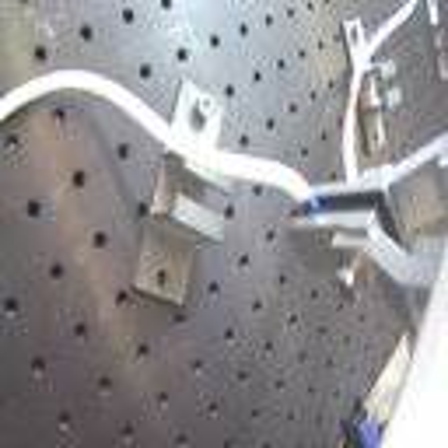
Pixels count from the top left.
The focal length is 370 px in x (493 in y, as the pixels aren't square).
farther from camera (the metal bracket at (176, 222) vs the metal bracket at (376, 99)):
metal bracket at (376, 99)
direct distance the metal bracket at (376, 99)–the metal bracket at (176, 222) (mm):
217
